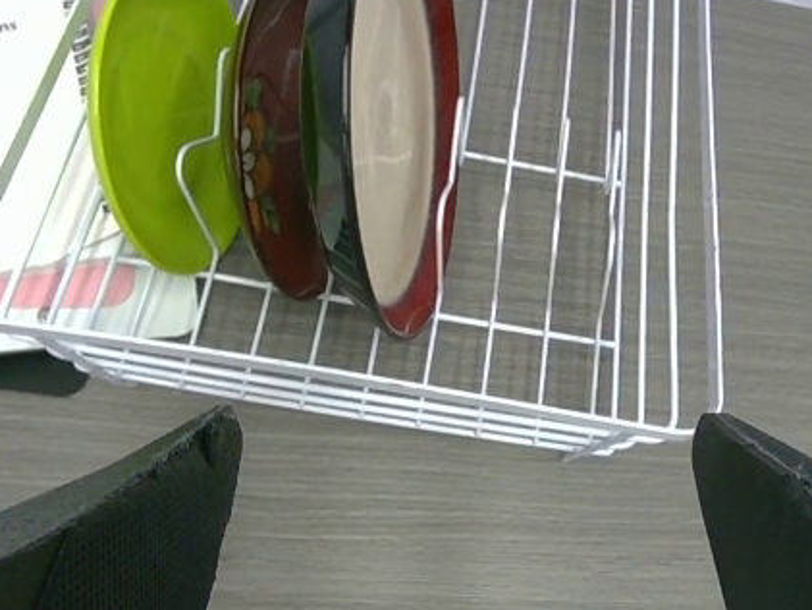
How far should I advance the hand so its fingertips are level with the green plate @ (166, 27) in inches? -> 9.8 in along the approach axis.
Could you work out how far sideways the hand needs to shift to line up with the green plate @ (166, 27) in inches? -> Probably 5.7 in left.
find the forward offset of the dark-red-rimmed plate @ (265, 112) from the fingertips along the tool axis
(Unit: inches) -> The dark-red-rimmed plate @ (265, 112) is 7.1 in ahead.
Quick one: lateral offset from the jaws to the dark-red-rimmed plate @ (265, 112) in inches? -> From here, 3.4 in left.
